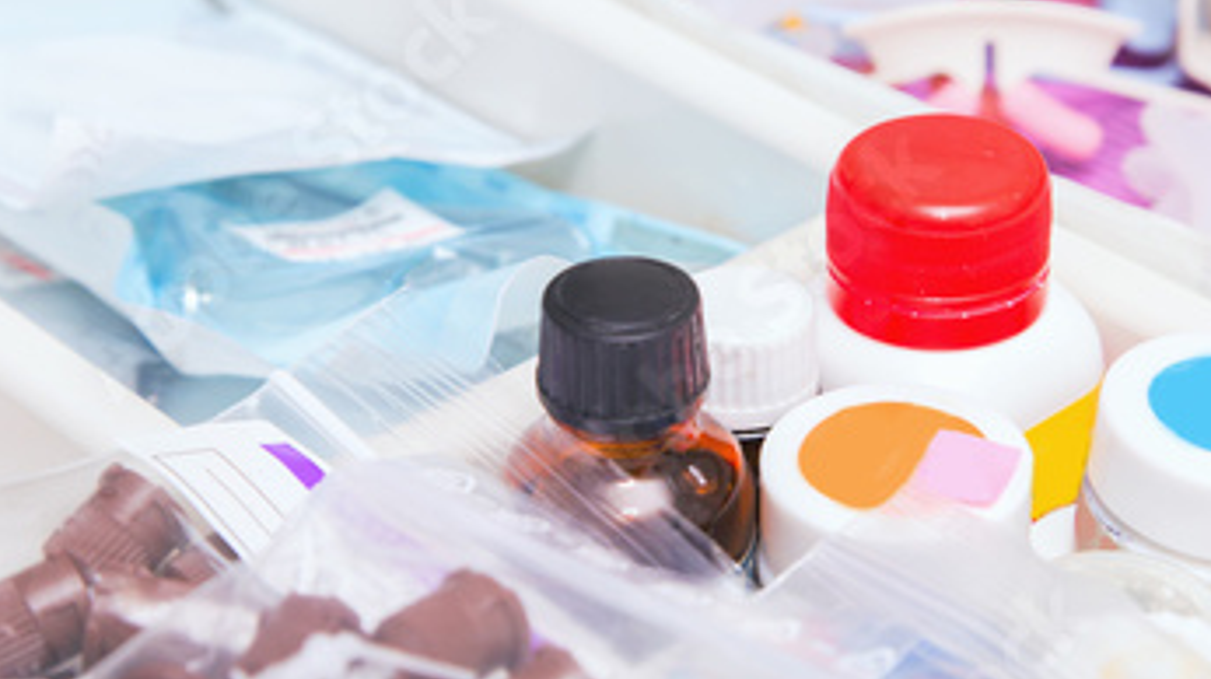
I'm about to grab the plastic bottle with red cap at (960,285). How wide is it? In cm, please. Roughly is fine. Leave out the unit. 4
